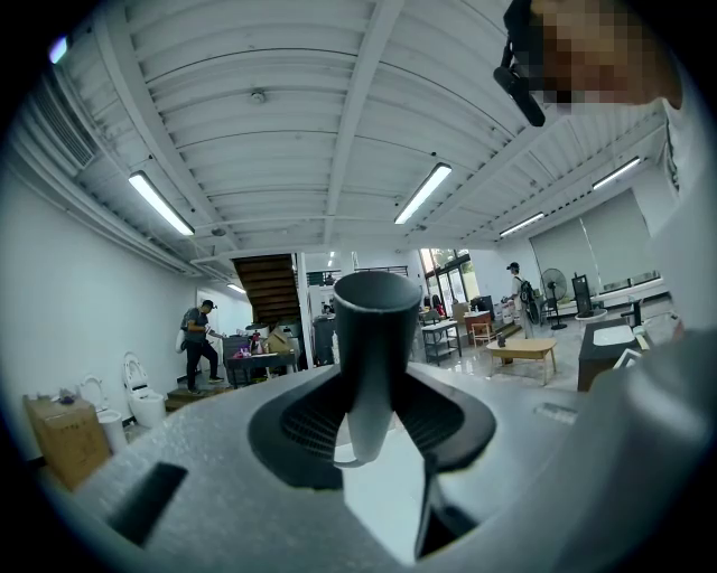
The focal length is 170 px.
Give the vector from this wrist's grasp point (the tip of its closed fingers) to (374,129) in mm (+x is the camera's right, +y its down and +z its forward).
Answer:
(86, -1543, 1167)

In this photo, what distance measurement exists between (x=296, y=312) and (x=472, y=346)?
475.6cm

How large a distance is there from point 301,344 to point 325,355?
79.9cm

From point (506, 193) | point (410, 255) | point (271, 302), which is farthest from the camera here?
point (410, 255)

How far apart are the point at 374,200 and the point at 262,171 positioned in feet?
5.19

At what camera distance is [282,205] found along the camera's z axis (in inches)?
84.62

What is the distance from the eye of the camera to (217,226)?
182.7cm

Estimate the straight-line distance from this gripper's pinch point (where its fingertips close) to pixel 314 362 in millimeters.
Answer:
3379

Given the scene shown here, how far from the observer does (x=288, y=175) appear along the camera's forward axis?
165.9 centimetres

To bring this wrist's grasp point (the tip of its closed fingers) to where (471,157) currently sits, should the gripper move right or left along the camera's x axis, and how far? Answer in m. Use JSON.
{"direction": "right", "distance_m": 1.335}

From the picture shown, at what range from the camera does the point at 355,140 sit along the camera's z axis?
4.546 feet

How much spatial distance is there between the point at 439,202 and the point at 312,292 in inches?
140.44

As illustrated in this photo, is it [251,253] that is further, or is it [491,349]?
[251,253]

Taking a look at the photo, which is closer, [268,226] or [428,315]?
[268,226]

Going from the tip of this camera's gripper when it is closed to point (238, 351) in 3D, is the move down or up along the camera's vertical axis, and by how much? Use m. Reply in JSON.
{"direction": "down", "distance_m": 1.108}

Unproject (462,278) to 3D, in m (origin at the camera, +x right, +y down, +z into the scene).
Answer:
(3.527, -0.227, 5.639)

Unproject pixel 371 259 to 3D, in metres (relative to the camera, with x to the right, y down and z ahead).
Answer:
(0.224, -0.868, 5.722)

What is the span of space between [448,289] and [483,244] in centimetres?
202.7

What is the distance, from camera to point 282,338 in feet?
8.72

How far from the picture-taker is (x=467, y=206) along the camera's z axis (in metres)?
2.77

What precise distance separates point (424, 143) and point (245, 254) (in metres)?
3.36

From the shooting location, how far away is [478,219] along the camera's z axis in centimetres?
334.3

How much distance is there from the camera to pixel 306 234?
120.46 inches

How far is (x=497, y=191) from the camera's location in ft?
7.55

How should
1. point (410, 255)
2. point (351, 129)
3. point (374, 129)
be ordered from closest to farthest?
point (351, 129) → point (374, 129) → point (410, 255)

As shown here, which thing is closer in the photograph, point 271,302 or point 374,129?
point 374,129

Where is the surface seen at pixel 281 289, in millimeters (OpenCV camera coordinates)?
(-2099, 126, 4010)
